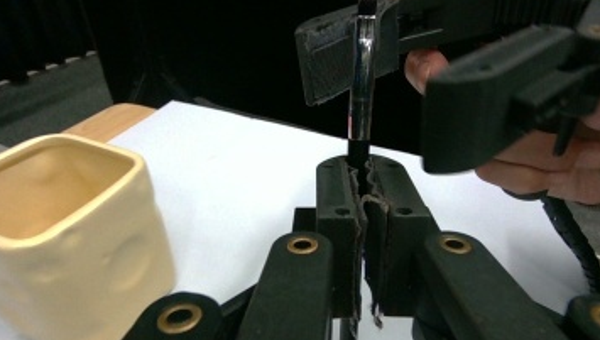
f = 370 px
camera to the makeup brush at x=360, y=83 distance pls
about 3.6 in
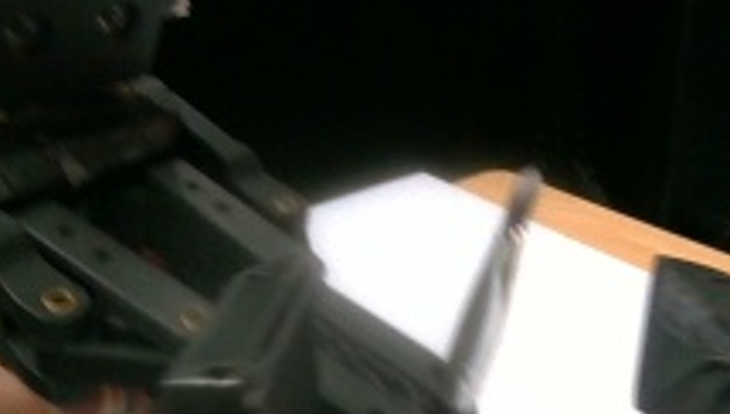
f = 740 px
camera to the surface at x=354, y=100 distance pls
about 53.5 in
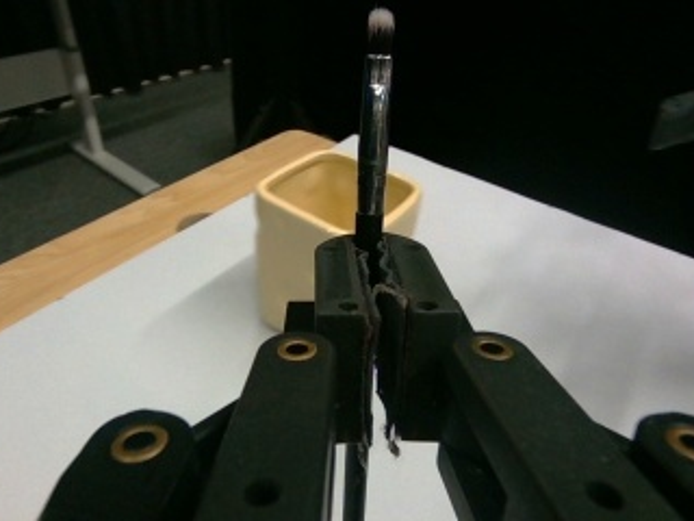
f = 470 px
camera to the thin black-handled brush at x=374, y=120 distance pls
about 3.6 in
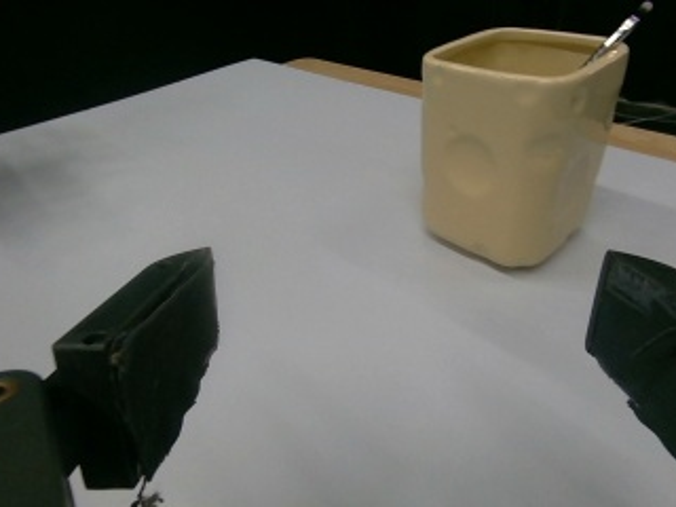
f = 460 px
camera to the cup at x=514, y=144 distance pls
about 8.3 in
